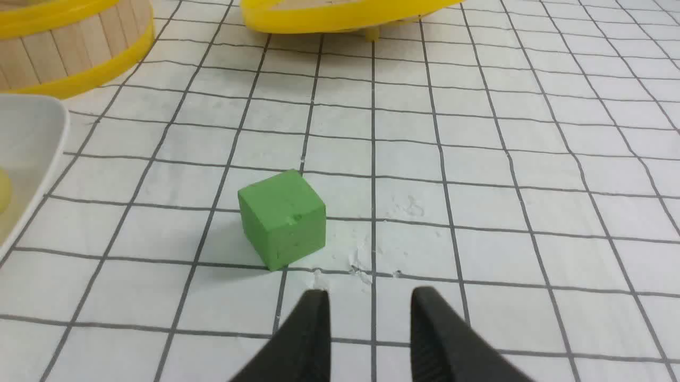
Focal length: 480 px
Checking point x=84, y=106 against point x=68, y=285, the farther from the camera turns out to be point x=84, y=106.
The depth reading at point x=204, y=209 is 28.5 cm.
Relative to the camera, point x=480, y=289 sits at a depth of 25.6 cm.
